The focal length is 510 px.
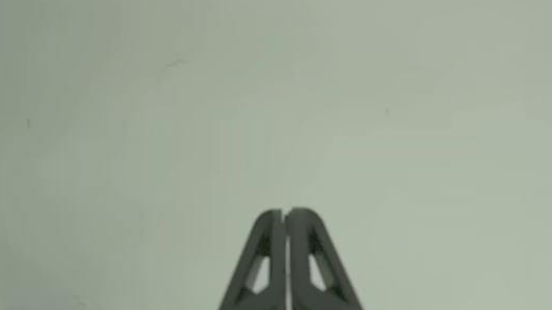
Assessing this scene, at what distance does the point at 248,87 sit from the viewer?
1.908 ft

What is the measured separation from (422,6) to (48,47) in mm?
403

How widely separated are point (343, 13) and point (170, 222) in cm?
34.0

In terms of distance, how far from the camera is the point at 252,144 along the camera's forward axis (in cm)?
61.2

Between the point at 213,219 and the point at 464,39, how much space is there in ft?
1.204

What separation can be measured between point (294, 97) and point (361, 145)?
0.327 feet

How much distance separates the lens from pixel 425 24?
54.4 cm

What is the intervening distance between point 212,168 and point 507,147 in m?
0.353

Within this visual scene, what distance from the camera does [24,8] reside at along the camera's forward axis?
54.8 cm

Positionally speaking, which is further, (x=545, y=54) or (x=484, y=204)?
(x=484, y=204)

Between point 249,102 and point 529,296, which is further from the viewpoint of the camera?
point 529,296

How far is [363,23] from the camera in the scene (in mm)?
546

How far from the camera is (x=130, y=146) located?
0.618 meters

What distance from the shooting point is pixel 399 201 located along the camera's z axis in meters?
0.645

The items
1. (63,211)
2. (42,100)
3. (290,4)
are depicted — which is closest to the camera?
(290,4)

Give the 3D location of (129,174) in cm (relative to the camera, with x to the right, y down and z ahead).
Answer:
(-18.1, 2.4, 63.6)

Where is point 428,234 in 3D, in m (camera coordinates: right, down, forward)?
(0.200, 0.104, 0.666)

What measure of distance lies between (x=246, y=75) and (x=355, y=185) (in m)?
0.192

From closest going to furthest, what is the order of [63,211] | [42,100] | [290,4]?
1. [290,4]
2. [42,100]
3. [63,211]

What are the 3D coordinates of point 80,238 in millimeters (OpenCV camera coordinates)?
(-264, 113, 686)

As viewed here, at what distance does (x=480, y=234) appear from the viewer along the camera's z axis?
663 millimetres

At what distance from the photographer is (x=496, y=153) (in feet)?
2.002

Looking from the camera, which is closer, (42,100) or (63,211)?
(42,100)
